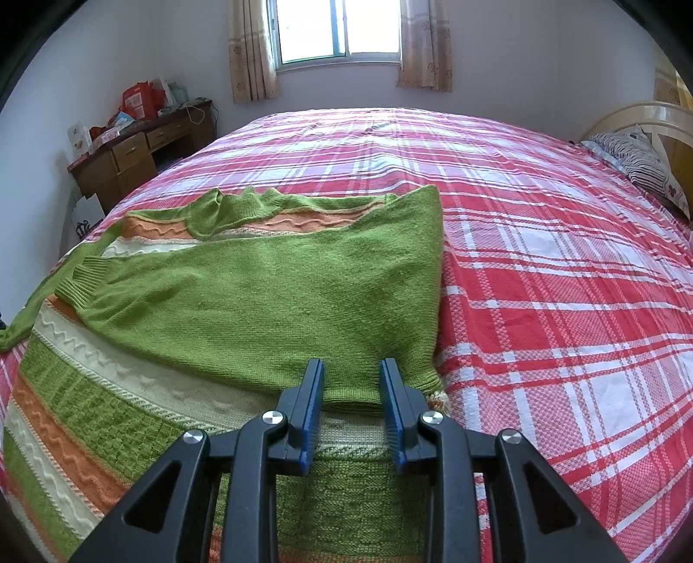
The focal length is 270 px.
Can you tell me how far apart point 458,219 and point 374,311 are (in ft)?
0.458

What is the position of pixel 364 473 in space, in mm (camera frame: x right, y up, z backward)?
(6, -70, -89)

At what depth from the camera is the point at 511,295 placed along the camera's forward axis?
149 mm

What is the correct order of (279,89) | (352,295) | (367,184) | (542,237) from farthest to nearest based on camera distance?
(279,89), (367,184), (542,237), (352,295)

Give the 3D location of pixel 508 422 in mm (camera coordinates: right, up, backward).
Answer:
(74, -57, -97)

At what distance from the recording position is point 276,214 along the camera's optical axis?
0.722 ft

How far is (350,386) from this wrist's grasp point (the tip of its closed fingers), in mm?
23

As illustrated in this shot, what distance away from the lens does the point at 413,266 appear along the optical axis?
137mm

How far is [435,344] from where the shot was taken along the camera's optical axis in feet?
0.375

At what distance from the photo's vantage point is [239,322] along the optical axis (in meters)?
0.132

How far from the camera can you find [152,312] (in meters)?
0.145

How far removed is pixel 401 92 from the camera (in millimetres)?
1373

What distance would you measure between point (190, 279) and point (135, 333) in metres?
0.055

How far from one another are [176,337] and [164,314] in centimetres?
2.8

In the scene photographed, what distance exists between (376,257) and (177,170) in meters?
0.510

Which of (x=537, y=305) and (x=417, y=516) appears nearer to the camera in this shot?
(x=417, y=516)

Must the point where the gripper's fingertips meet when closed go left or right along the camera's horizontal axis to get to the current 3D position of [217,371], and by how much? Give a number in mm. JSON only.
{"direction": "left", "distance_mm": 63}

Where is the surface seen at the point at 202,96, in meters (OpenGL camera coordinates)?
(-1.165, 1.609, -1.423)

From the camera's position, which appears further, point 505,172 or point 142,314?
point 505,172

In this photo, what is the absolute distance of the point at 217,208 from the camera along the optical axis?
9.55 inches

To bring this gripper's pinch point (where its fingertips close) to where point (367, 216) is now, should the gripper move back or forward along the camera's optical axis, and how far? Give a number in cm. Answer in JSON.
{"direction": "forward", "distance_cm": 5.2}

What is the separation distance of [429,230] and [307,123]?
2.160 ft

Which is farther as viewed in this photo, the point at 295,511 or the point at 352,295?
the point at 352,295

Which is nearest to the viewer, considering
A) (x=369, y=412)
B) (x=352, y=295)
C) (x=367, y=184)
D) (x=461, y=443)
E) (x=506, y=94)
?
(x=461, y=443)

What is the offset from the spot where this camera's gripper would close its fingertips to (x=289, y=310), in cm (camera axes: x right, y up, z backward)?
(-3.1, 3.0, -0.5)

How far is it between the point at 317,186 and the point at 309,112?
0.869 m

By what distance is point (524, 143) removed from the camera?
0.500 metres
